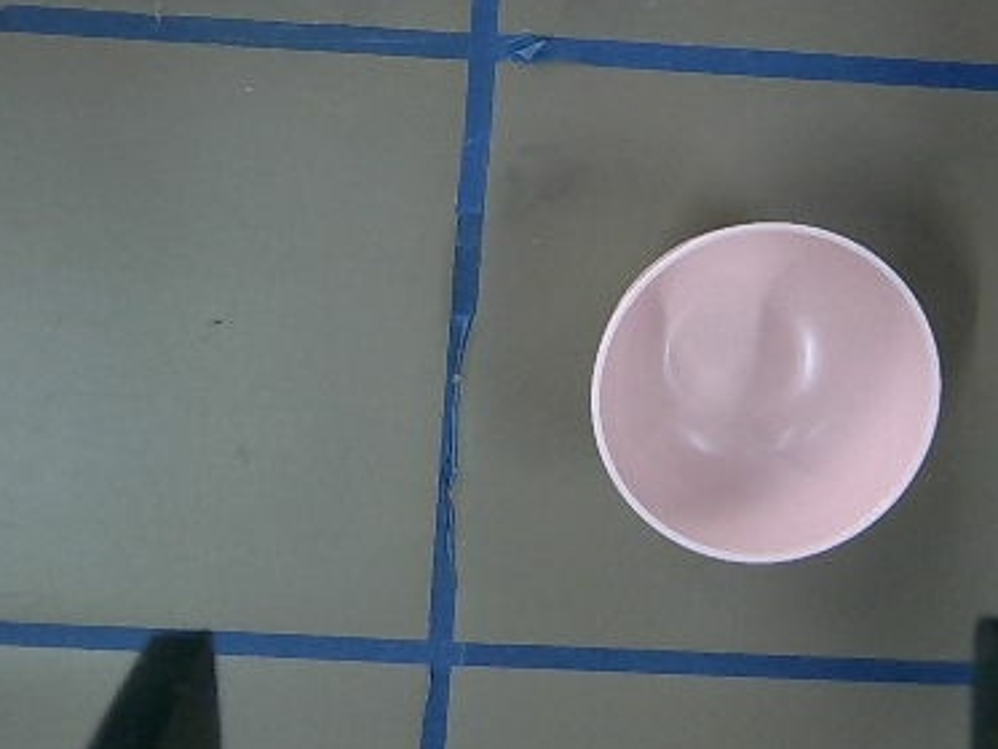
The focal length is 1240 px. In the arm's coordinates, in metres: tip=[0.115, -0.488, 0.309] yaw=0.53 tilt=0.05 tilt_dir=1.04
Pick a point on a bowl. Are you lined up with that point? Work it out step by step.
Bowl: at (766, 389)
Spot straight below the gripper: (499, 294)
Gap right in the image ≈ 0.101 m
Gap up in the image ≈ -0.039 m
Image right, in the arm's axes = (cos(yaw), sin(yaw)) = (cos(0.53), sin(0.53)) = (0.863, 0.506)
Image up, in the arm's axes = (-sin(yaw), cos(yaw)) = (-0.506, 0.863)
Move = gap right × image right + gap up × image up = 0.101 × (0.863, 0.506) + (-0.039) × (-0.506, 0.863) = (0.107, 0.017) m
Goal = tip + move = (0.115, -0.488) + (0.107, 0.017) = (0.222, -0.471) m
Length of the move = √(0.107² + 0.017²) = 0.108 m
Lined up (within 0.02 m)? 0.108 ≥ 0.02, so no
